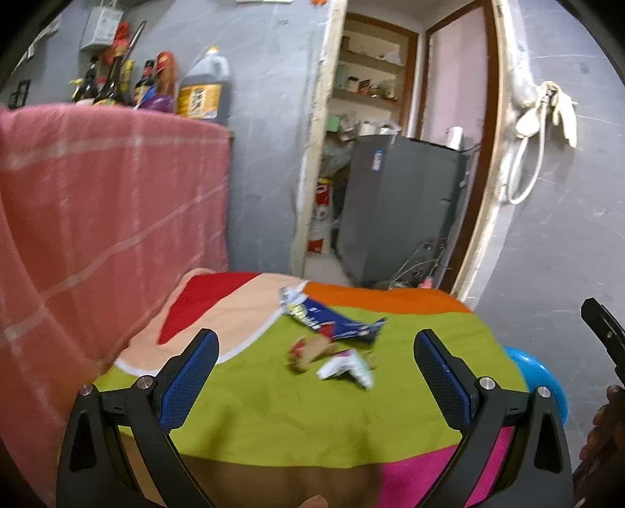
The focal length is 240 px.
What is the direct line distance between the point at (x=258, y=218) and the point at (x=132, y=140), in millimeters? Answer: It's about 519 mm.
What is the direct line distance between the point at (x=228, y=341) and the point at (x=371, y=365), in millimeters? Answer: It's about 157 mm.
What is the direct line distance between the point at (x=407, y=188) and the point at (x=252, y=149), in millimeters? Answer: It's about 770 mm.
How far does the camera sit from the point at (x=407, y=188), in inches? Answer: Estimated at 41.3 in.
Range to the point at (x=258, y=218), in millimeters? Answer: I'd say 682 mm.
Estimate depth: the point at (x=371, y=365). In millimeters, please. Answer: About 240 mm from the camera.
